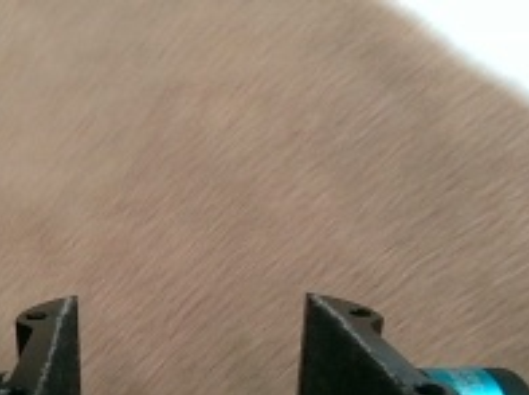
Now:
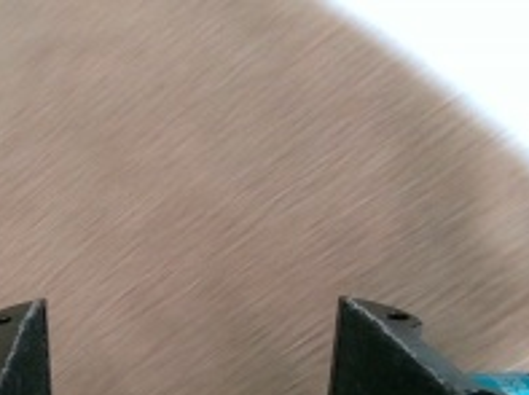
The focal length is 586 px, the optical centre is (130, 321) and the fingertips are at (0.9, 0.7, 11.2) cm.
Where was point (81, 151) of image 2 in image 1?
[215, 191]
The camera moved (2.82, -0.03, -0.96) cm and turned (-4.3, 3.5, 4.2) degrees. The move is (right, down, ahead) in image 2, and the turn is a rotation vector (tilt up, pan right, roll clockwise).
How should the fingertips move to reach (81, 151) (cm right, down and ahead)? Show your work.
Same point in image 1: (215, 191)
Lens distortion: small
Corrected for the turn = (215, 191) rotated by (4.3, -3.5, -4.2) degrees = (169, 140)
Parallax in x = 169 - 81 = 88 px
Pixels from centre = 169 - 130 = 39 px
Depth = (focal length * move right - pixels from centre * move ahead) / parallax = (586 * 2.82 - 39 * (-0.96)) / 88 = (1652.52 - (-37.44)) / 88 = 1689.96 / 88 = 19.2 cm
Right of the camera = (x - centre x) * depth / focal length = (81 - 130) * 19.2 / 586 = -1.6 cm
Down from the camera = (y - centre y) * depth / focal length = (151 - 321) * 19.2 / 586 = -5.6 cm
From the fingertips = (right, down, depth) - fingertips = (-1.6, -5.6, 19.2) - (0.9, 0.7, 11.2) = (-2.5, -6.3, 8.0) cm
Would the fingertips close on that exact spot? no
